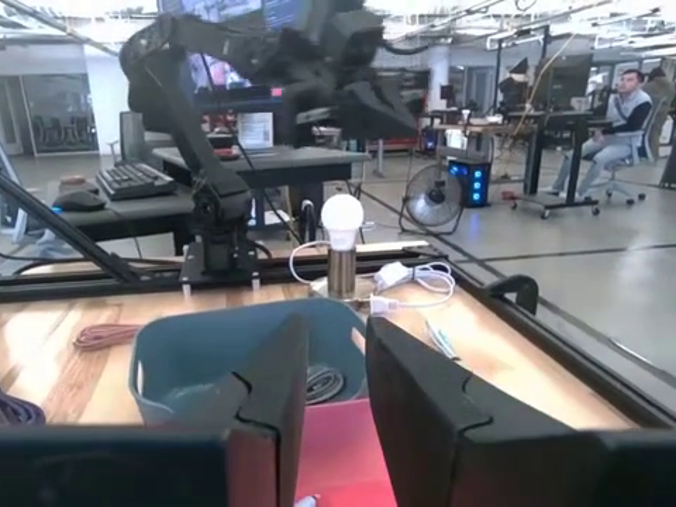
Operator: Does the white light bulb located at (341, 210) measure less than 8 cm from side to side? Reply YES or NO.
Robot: YES.
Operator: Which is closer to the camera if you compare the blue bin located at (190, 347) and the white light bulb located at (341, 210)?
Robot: the blue bin
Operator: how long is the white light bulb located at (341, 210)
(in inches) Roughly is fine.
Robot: Around 3 in, longest side.
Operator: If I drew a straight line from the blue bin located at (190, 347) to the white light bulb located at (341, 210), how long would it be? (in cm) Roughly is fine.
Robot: The distance is about 27 cm.
